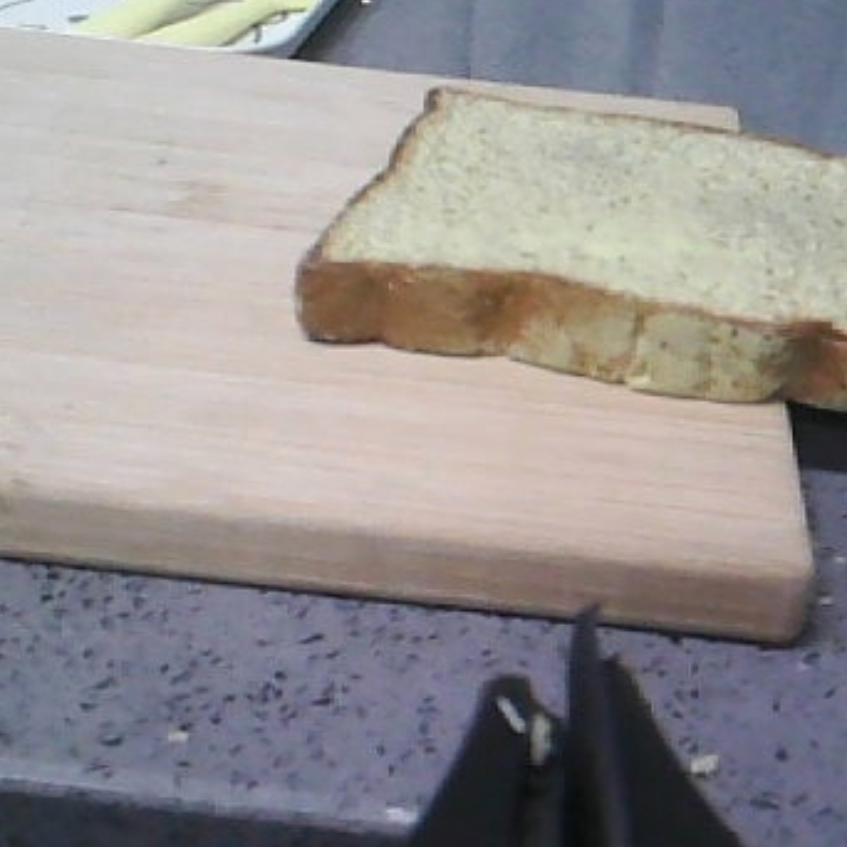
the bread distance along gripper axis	15.9 cm.
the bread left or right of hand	Right.
